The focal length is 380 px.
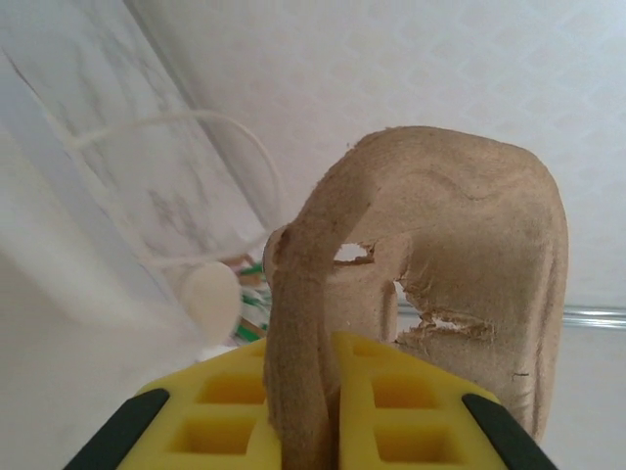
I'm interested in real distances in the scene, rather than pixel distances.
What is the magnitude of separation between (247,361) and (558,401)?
2.839ft

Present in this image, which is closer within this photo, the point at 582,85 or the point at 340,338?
the point at 340,338

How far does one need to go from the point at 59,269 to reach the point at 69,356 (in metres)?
0.067

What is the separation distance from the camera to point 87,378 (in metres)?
0.263

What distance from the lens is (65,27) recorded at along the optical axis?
17.66 inches

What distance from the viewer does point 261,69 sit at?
1.884ft

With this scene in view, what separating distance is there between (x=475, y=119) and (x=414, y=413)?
561mm

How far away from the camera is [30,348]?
31.0 cm

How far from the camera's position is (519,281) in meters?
0.104

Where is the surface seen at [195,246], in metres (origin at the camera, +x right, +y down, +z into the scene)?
(-0.196, 0.020, 0.642)

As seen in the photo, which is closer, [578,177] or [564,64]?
[564,64]

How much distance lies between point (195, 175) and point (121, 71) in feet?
0.615

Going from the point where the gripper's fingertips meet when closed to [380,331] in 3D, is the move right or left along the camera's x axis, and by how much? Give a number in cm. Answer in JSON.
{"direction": "right", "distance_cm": 2.0}

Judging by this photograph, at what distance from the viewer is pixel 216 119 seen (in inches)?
26.51

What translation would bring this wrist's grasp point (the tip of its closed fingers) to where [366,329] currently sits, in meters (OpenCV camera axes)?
(0.015, -0.002, 0.018)

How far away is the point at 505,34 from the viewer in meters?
0.445

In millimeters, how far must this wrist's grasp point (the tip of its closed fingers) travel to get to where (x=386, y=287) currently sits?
33

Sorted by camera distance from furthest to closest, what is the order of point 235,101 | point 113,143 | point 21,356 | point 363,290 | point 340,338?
point 235,101 → point 113,143 → point 21,356 → point 363,290 → point 340,338

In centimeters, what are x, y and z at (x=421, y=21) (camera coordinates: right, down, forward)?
(13.4, -26.0, 46.2)

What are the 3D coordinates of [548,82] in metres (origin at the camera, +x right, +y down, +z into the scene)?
(0.294, -0.187, 0.468)

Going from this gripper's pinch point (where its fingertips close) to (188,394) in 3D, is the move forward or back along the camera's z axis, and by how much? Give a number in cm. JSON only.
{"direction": "back", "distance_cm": 3.2}

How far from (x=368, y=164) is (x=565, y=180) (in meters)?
0.637

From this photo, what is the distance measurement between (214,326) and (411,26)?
1.404 ft

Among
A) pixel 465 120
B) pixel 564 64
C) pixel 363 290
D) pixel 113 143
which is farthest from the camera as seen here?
pixel 465 120

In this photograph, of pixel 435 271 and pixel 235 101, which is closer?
pixel 435 271

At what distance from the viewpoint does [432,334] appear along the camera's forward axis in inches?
4.78

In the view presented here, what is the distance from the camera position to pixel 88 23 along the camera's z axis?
47.6 cm
